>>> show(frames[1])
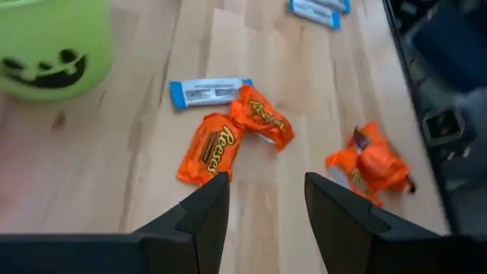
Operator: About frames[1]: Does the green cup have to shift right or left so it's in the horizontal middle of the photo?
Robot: right
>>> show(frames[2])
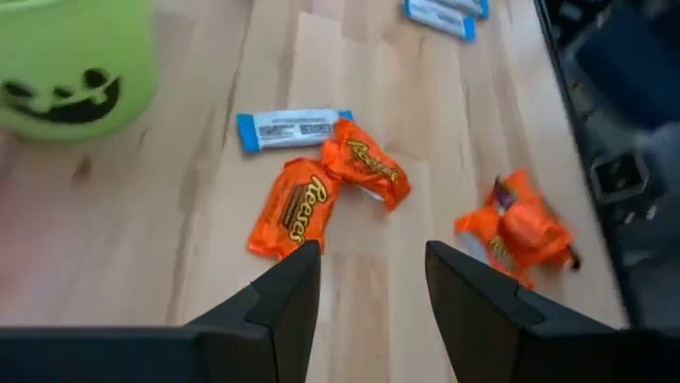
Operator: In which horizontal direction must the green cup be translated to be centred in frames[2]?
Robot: right
